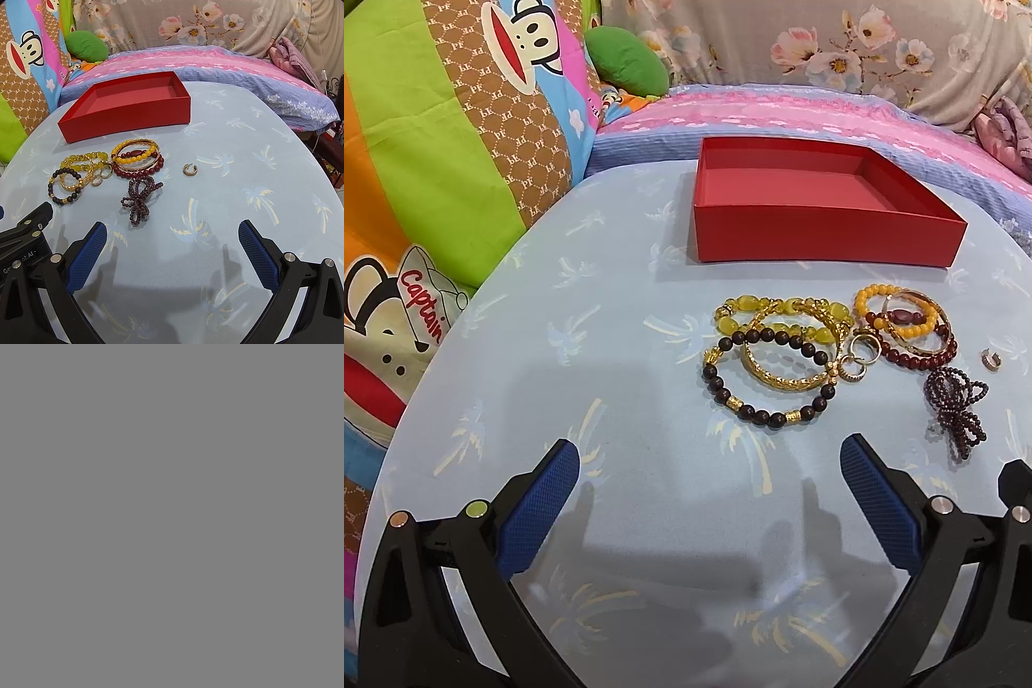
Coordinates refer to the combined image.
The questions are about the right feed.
the round table located at (612, 328) depth estimate (centimetres) = 21.6
depth reading for the pale-blue palm-print worktop located at (612, 381) (centimetres) = 18.7
closer to camera (the empty red box located at (817, 212) vs the spot at pixel (744, 572)) = spot at pixel (744, 572)
the spot at pixel (793, 222) z-depth (centimetres) = 21.8
the spot at pixel (596, 352)-the spot at pixel (668, 504) closer to camera = spot at pixel (668, 504)
